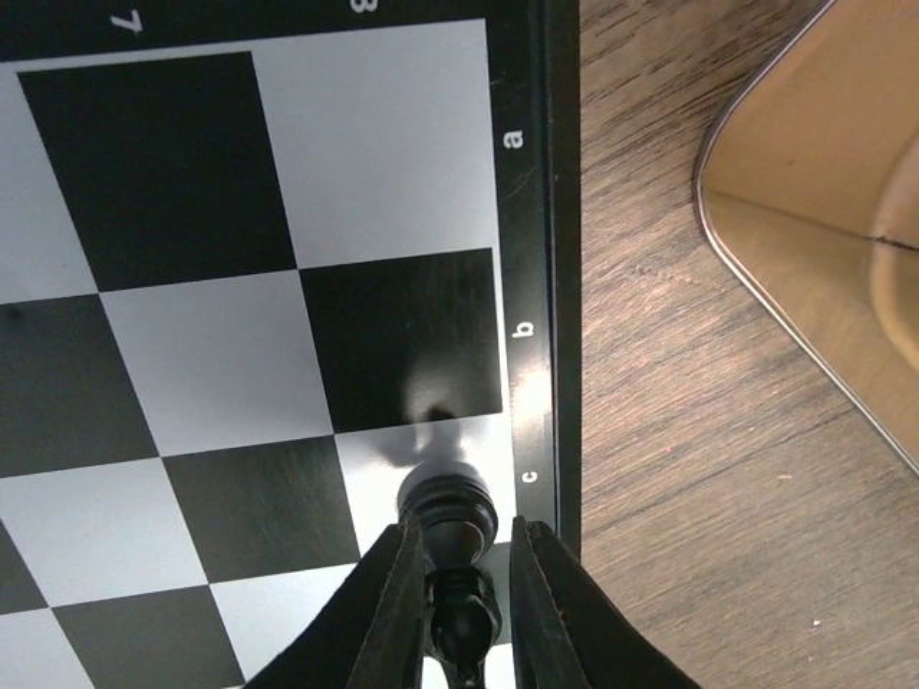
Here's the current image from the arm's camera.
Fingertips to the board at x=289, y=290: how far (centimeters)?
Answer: 5.3 centimeters
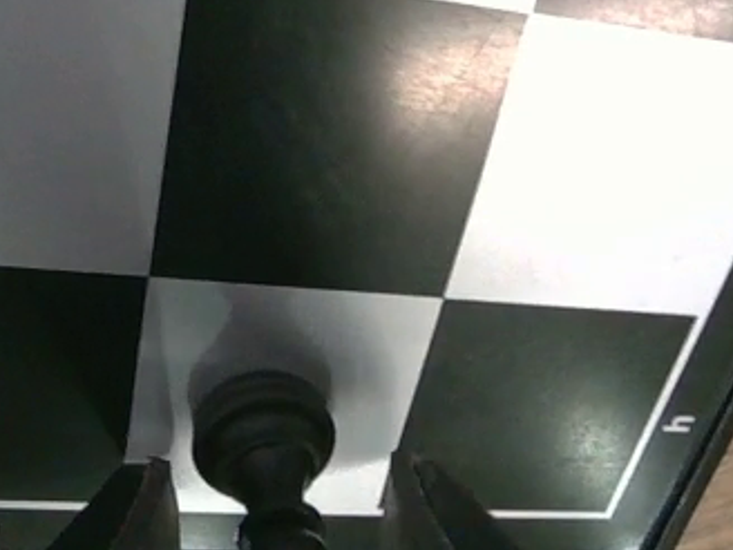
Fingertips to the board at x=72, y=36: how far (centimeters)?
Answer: 5.5 centimeters
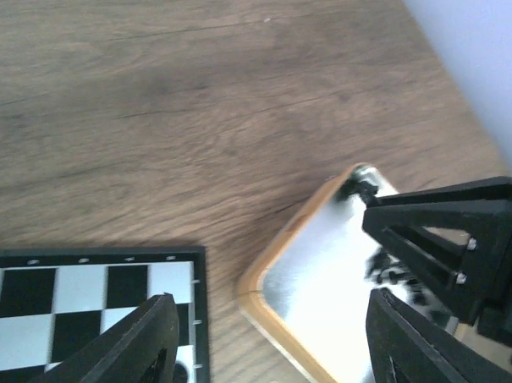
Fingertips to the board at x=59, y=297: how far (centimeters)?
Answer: 20.8 centimeters
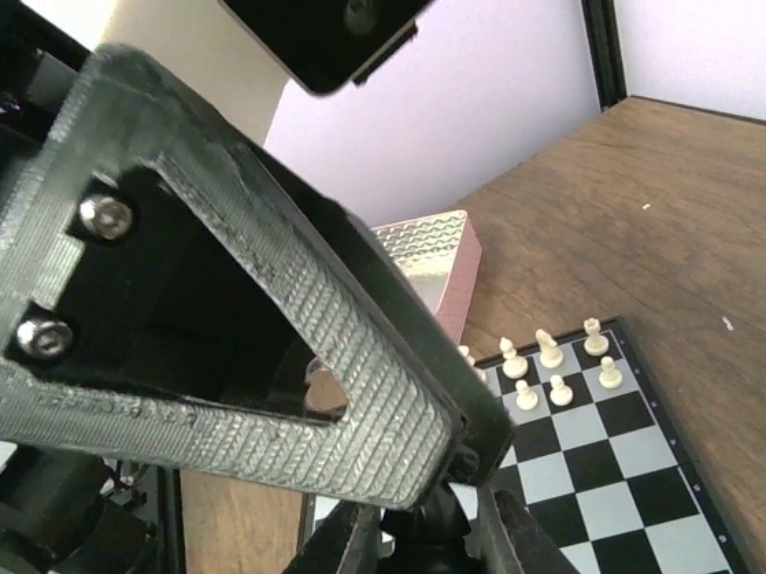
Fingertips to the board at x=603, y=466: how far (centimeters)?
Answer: 27.9 centimeters
